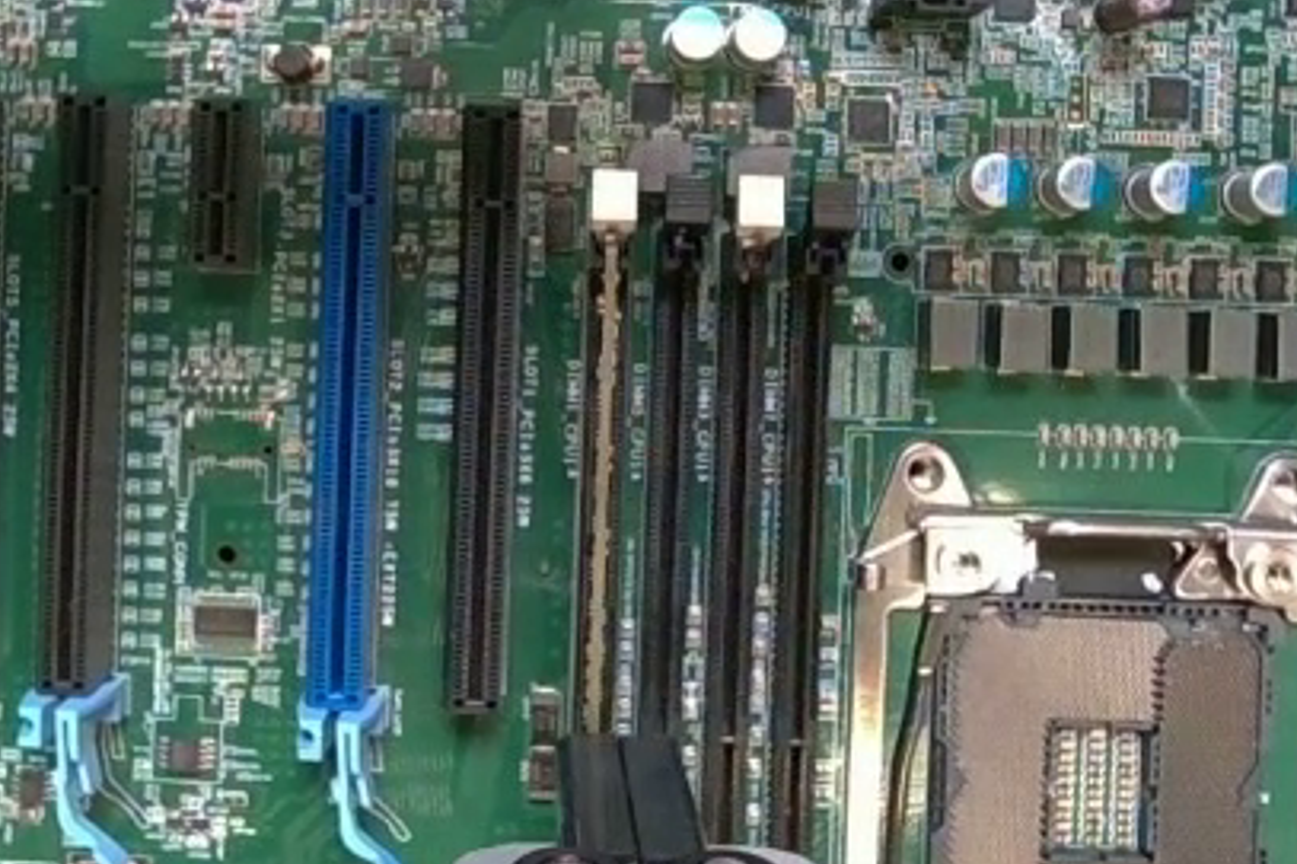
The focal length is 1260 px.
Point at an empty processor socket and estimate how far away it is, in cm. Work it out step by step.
Pixel: (1104, 750)
Endpoints: (936, 780), (1248, 790)
Size in pixels = sqrt((1248 - 936)**2 + (790 - 780)**2) = 312 px
Actual size ~ 4.8 cm
Distance from the camera = focal length * actual size / size in pixels = 1260 * 4.8 / 312 = 19.4 cm
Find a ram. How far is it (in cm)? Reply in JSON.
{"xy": [603, 447], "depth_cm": 19.0}
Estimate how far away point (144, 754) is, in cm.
19.6
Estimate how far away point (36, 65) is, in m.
0.20
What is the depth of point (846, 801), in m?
0.19
